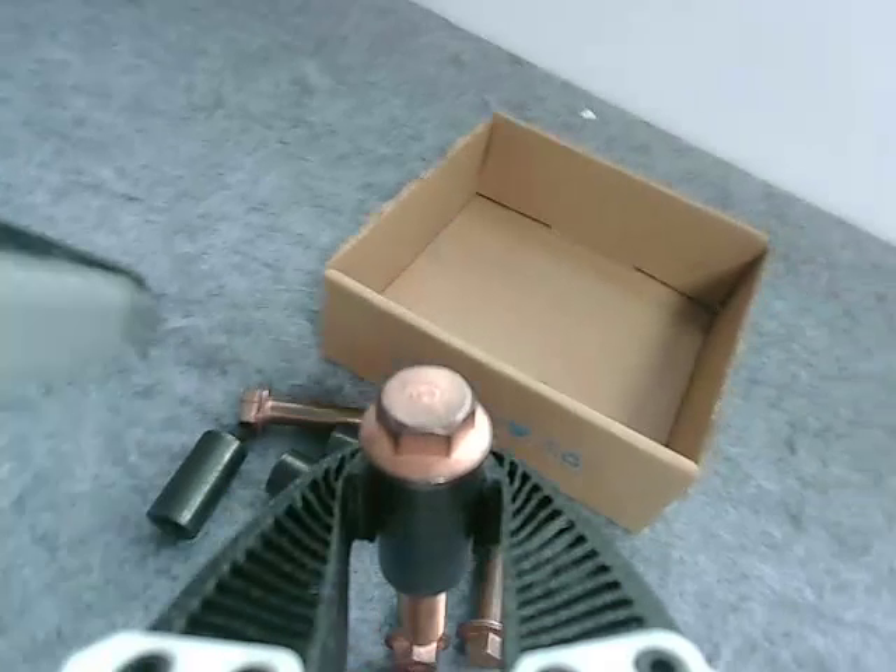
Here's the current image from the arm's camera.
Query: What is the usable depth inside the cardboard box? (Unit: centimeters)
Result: 5.1 cm
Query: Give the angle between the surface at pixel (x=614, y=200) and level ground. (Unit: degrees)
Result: 90 deg
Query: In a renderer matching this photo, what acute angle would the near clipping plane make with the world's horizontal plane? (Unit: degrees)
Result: 41 deg
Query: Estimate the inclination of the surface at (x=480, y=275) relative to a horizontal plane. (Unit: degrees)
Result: 1 deg
